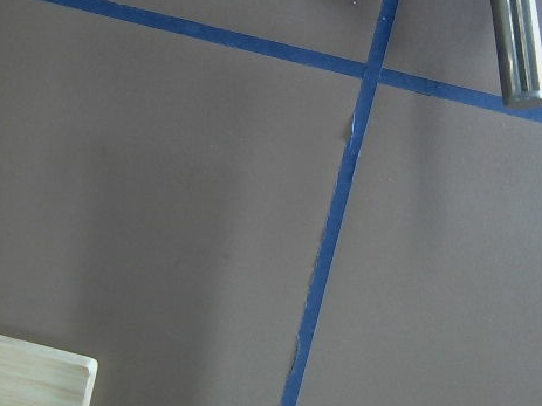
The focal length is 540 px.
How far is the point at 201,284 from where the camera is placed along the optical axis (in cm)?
36.3

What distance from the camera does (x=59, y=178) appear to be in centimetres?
35.9

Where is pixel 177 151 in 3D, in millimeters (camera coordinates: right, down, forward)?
(-62, -34, 357)

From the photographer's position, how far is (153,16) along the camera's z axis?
35.1 cm

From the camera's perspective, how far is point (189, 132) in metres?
0.356

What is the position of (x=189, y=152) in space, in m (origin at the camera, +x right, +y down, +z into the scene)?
(-0.054, -0.033, 0.357)

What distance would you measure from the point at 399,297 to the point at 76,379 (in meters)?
0.216

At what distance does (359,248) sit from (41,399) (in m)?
0.228

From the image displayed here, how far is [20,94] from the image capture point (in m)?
0.355

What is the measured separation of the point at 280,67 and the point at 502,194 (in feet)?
0.554

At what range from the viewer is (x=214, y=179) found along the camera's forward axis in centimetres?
35.8

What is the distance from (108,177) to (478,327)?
0.866 feet

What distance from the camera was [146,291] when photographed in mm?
363

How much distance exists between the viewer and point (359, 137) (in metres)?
0.355

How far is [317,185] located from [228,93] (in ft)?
0.278

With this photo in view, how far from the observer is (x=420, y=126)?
0.355 m

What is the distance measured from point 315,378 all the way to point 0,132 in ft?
0.870

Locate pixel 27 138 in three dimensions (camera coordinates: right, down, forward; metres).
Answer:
(-0.162, -0.043, 0.357)
